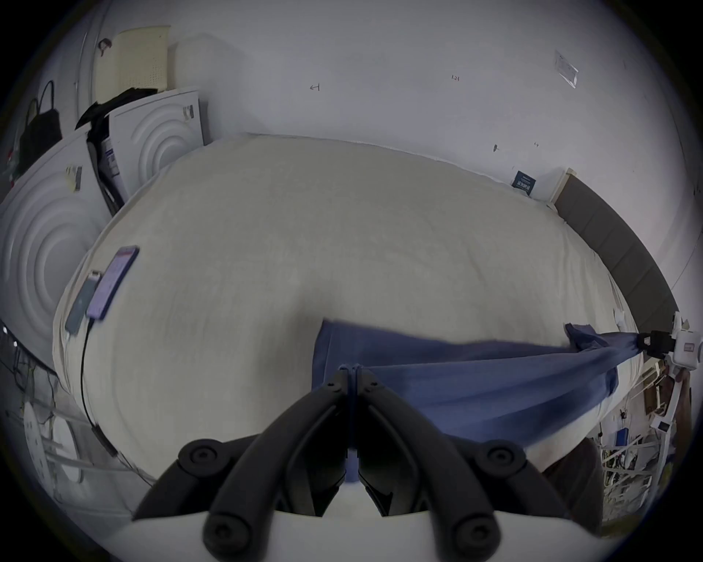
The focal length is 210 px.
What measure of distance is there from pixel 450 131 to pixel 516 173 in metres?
0.502

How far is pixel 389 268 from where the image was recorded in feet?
0.974

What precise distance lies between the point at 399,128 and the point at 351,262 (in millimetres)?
968

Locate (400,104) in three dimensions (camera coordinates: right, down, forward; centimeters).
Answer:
(23.7, -86.9, 75.5)

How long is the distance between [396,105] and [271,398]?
118.2 cm

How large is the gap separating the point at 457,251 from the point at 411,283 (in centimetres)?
13.6

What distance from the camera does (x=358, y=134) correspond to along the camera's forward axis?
904 millimetres

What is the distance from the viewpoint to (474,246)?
366 mm

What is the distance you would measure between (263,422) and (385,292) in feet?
0.687

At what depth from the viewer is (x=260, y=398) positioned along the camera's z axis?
0.178 metres

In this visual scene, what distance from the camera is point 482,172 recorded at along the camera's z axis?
0.940 metres

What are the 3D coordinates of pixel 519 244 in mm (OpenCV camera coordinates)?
(434, -97, 420)

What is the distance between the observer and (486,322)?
257 millimetres

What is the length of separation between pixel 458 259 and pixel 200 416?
0.431m

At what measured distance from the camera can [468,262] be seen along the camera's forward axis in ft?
1.087

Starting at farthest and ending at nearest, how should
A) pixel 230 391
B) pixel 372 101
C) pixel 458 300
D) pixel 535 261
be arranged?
pixel 372 101
pixel 535 261
pixel 458 300
pixel 230 391

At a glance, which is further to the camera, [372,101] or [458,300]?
[372,101]

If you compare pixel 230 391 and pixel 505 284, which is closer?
pixel 230 391

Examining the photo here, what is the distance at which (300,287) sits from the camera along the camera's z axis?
263mm

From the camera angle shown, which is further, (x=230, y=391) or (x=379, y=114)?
(x=379, y=114)

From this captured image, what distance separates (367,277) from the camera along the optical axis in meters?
0.282

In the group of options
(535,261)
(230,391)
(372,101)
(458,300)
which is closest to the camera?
(230,391)

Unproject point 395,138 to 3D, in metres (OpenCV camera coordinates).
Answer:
(0.224, -0.744, 0.898)
